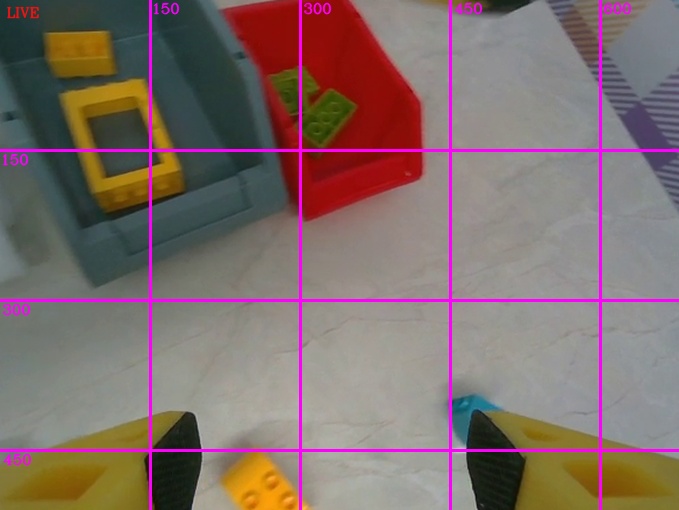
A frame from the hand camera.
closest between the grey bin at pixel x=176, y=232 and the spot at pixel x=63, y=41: the grey bin at pixel x=176, y=232
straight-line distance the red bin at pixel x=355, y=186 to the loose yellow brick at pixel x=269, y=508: 24.2 cm
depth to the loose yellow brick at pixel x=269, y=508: 27.0 cm
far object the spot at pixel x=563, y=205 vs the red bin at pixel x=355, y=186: the spot at pixel x=563, y=205
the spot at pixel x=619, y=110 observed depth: 62.1 cm
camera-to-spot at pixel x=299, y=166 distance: 34.2 cm
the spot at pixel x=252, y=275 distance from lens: 36.7 cm
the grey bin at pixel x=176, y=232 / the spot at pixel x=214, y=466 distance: 16.3 cm
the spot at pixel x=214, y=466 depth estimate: 30.6 cm
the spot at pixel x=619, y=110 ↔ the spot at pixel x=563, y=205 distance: 25.5 cm
